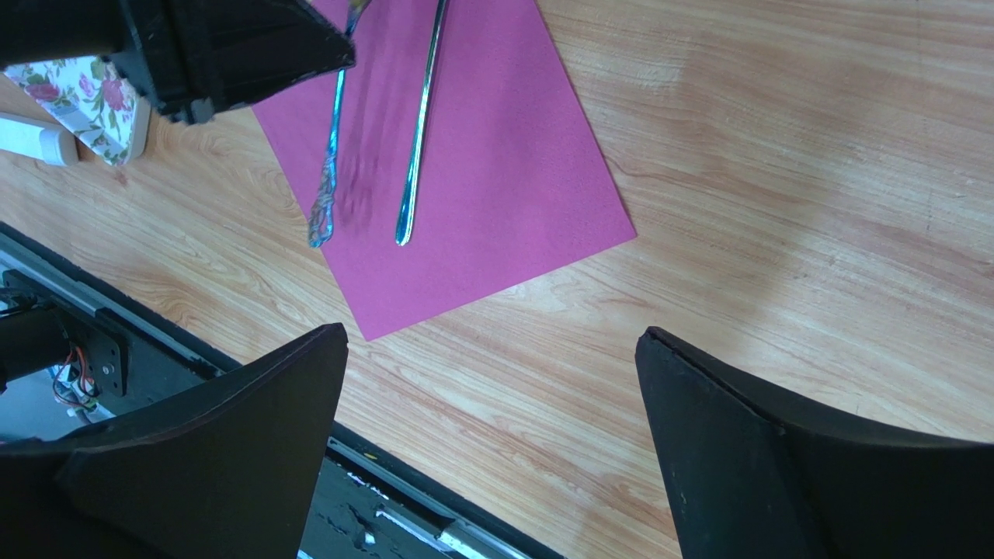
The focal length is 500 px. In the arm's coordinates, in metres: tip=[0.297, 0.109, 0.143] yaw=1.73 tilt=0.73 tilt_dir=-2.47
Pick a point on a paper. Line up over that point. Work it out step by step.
Paper: at (519, 204)
Going straight down, the gripper lands at: (592, 251)
Gap right in the image: about -0.042 m
Gap up in the image: about 0.024 m
Image right, in the arm's axes = (cos(yaw), sin(yaw)) = (cos(1.73), sin(1.73)) = (-0.159, 0.987)
Image up, in the arm's axes = (-sin(yaw), cos(yaw)) = (-0.987, -0.159)
Move = gap right * image right + gap up * image up = -0.042 * (-0.159, 0.987) + 0.024 * (-0.987, -0.159) = (-0.017, -0.045) m
New position = tip + move = (0.297, 0.109) + (-0.017, -0.045) = (0.280, 0.064) m
Length of the move = sqrt((-0.017)^2 + (-0.045)^2) = 0.048 m
Lined up to begin with (within 0.02 m)? 0.048 >= 0.02, so no
